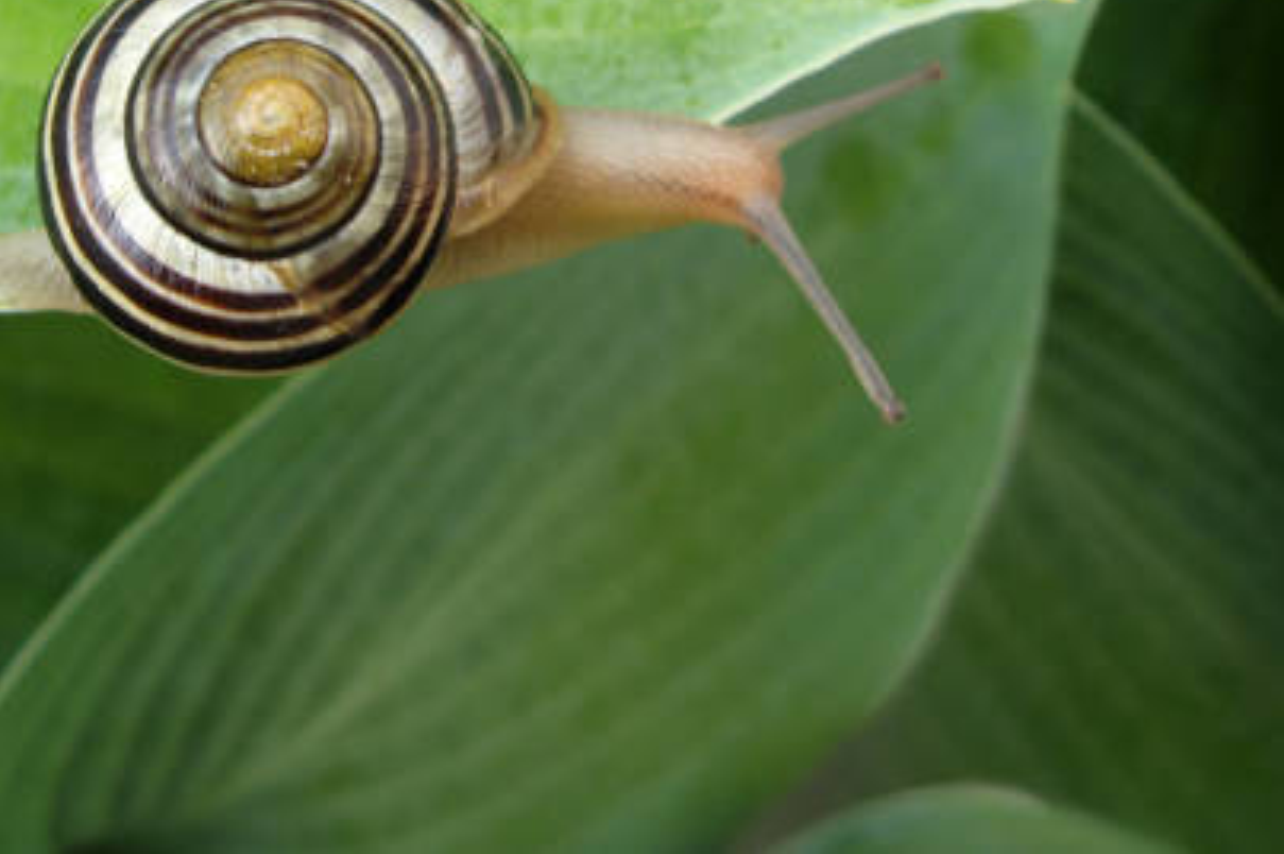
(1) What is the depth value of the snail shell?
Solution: About 109 mm.
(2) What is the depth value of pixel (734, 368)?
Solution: About 131 mm.
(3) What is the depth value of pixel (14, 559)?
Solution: About 131 mm.
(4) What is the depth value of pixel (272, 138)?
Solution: About 109 mm.
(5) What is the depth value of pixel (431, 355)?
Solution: About 124 mm.
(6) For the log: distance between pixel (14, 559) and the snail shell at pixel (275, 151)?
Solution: About 33 mm.
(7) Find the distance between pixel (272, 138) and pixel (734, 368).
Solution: About 34 mm.
